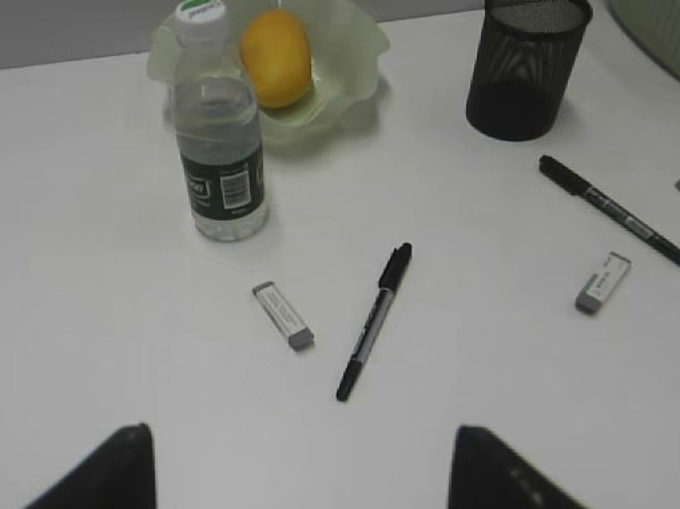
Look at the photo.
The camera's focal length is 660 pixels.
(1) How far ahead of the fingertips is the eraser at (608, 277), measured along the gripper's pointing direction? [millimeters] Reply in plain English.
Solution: The forward distance from the fingertips along the tool axis to the eraser at (608, 277) is 332 millimeters.
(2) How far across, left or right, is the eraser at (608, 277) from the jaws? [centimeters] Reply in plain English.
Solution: The horizontal offset in the image from the tool tip to the eraser at (608, 277) is 21.8 centimeters to the right.
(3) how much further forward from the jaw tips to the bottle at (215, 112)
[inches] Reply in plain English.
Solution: The along-axis distance from the fingertips to the bottle at (215, 112) works out to 13.2 inches.
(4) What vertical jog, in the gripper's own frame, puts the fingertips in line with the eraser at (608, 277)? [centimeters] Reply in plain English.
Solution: In the end effector's frame, the vertical correction needed to align with the eraser at (608, 277) is 7.8 centimeters down.
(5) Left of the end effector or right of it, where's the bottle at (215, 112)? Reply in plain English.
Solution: To reach the bottle at (215, 112), the hand has to go left.
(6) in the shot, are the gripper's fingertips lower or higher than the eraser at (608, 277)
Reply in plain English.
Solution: In the shot, the gripper's fingertips appear lower than the eraser at (608, 277).
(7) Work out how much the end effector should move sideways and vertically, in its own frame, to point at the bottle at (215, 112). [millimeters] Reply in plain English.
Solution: The sideways and vertical offset from the gripper's axis to the bottle at (215, 112) is 50 millimeters to the left and 31 millimeters up.
